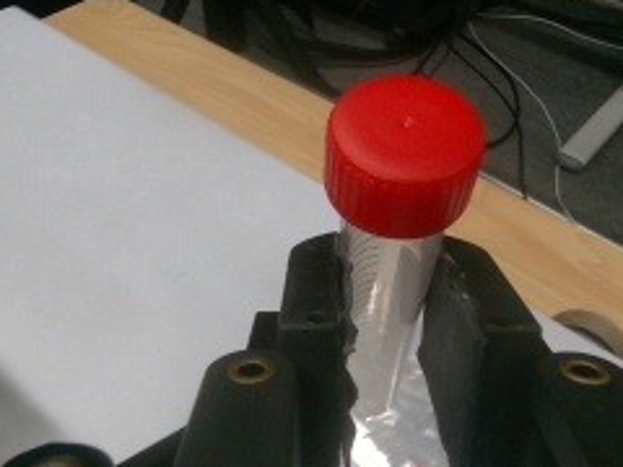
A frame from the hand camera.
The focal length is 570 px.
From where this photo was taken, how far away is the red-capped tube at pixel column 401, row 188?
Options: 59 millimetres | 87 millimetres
59 millimetres

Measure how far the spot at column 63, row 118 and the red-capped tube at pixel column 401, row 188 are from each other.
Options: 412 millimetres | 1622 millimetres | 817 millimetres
412 millimetres

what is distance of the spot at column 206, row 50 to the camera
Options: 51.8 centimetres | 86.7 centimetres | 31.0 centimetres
51.8 centimetres

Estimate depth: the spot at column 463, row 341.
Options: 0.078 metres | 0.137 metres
0.078 metres

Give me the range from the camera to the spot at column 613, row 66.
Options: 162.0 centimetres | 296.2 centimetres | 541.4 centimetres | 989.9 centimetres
162.0 centimetres

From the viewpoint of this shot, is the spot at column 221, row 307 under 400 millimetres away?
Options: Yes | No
Yes

